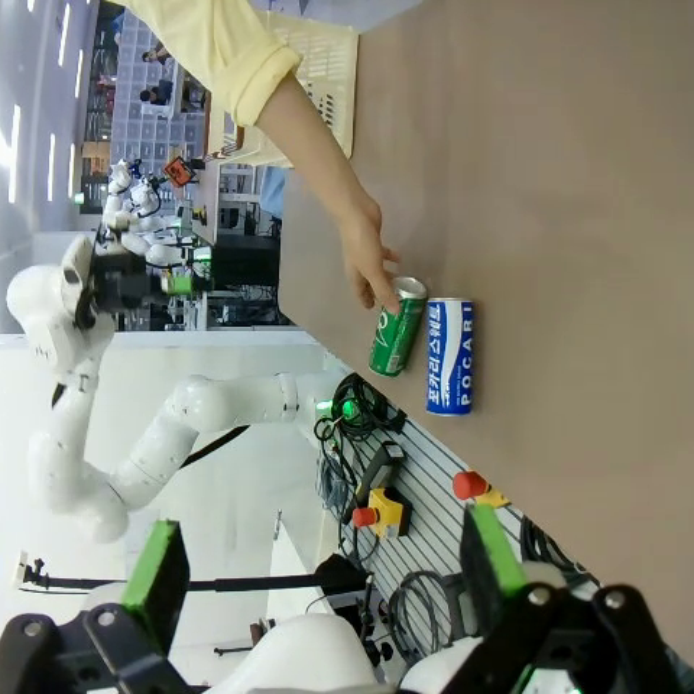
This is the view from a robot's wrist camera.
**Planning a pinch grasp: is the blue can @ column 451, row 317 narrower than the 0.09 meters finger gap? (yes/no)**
Yes.

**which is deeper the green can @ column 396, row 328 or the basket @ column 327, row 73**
The basket is deeper.

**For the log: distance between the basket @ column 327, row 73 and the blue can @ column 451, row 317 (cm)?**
About 52.3 centimeters apart.

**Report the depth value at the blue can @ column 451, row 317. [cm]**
56.2 centimeters.

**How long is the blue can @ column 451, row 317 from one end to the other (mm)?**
Roughly 131 millimeters.

